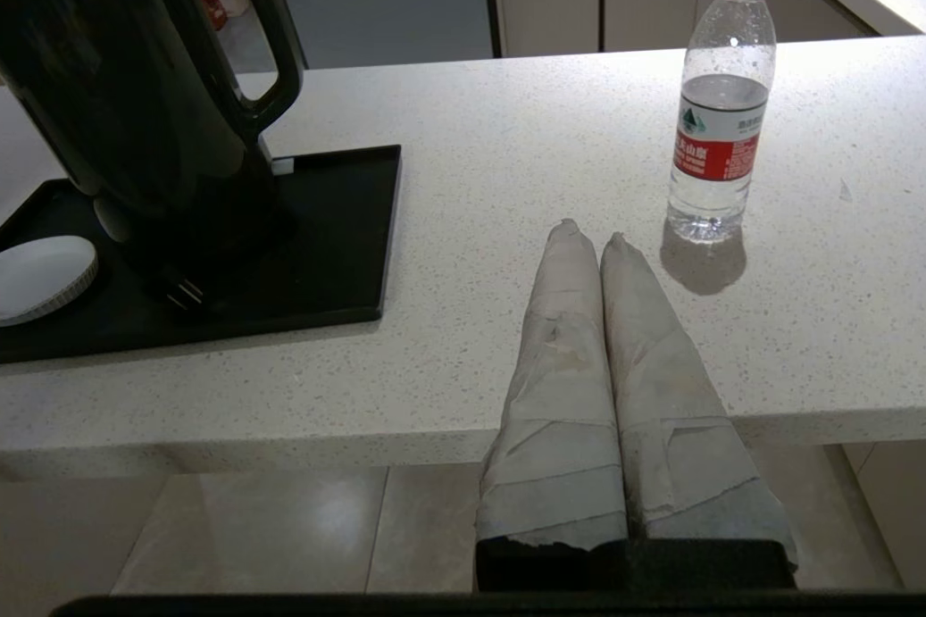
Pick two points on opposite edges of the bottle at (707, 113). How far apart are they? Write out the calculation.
Physical size ~ 6.1 cm
Edges: (678, 110), (763, 120)
Size in the image = sqrt((763 - 678)**2 + (120 - 110)**2) = 86 px
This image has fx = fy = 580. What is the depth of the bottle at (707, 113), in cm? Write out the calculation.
Depth = focal length * physical size / size in the image = 580 * 6.1 / 86 = 41.1 cm
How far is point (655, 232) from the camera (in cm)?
49.5
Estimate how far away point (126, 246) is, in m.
0.464
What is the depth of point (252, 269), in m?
0.479
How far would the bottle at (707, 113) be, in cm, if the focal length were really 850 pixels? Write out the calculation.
Depth = focal length * physical size / size in the image = 850 * 6.1 / 86 = 60.3 cm
